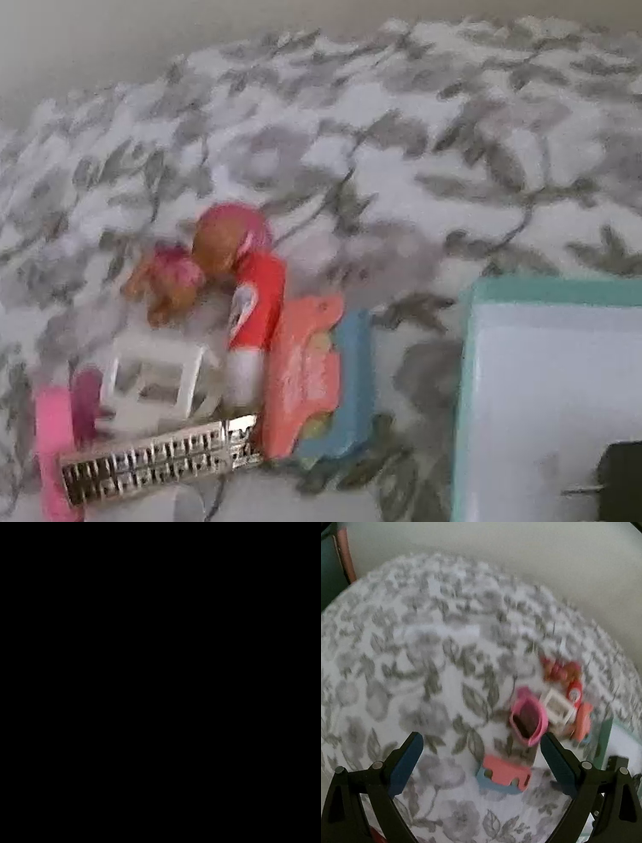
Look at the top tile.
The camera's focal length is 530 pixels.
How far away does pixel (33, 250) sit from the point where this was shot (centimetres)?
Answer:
roughly 34.6 cm
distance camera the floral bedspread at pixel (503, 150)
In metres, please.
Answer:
roughly 0.279 m
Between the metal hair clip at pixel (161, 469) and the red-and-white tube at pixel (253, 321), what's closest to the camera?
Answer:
the metal hair clip
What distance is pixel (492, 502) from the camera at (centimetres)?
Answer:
roughly 16.6 cm
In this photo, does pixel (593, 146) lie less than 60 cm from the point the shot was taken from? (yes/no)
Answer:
yes
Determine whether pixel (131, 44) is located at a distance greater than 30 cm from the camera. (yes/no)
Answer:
yes
